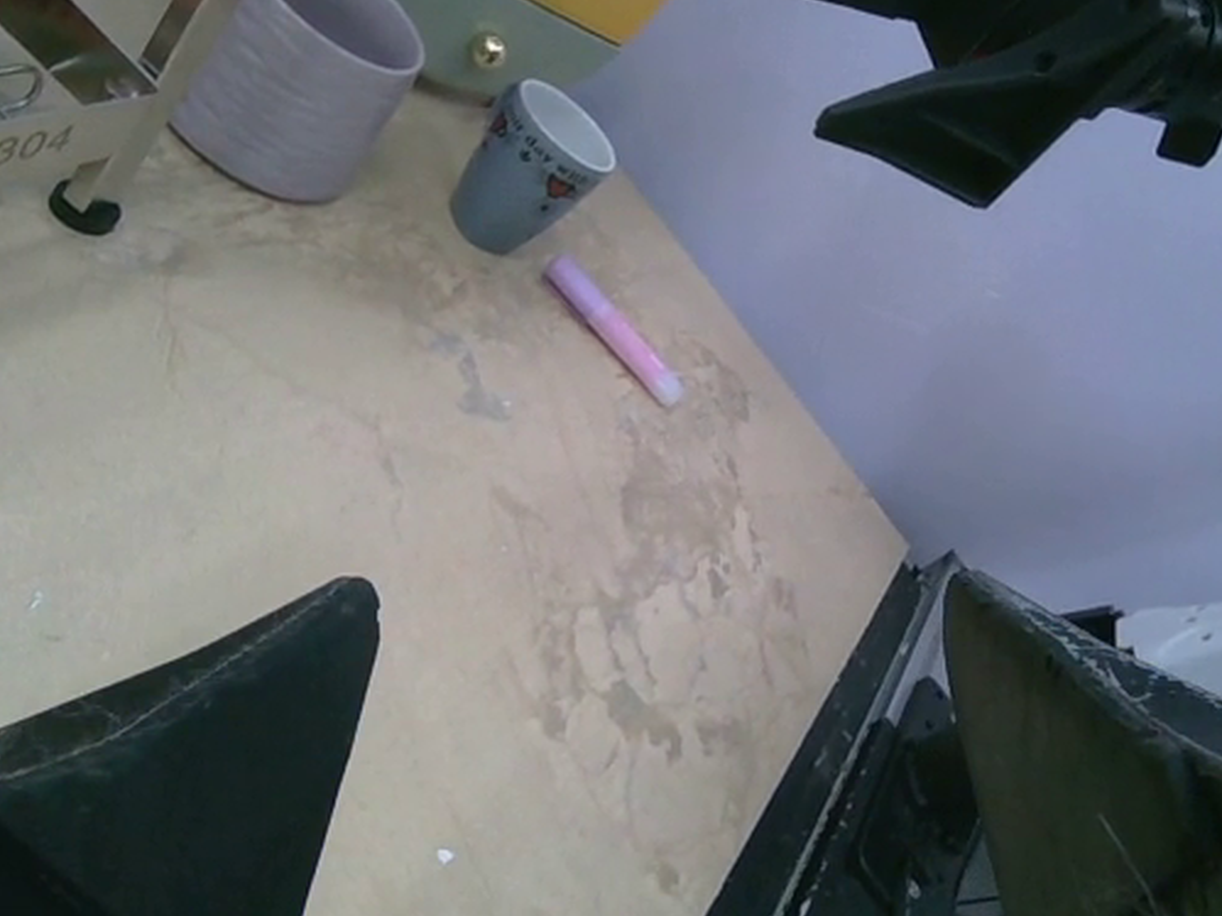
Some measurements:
Would pushing the grey-blue cup @ [542, 155] toward the grey cup @ [309, 72] send it rightward in this image?
No

If this photo were rotated 180 degrees, would the grey cup @ [309, 72] end up right of centre?
Yes

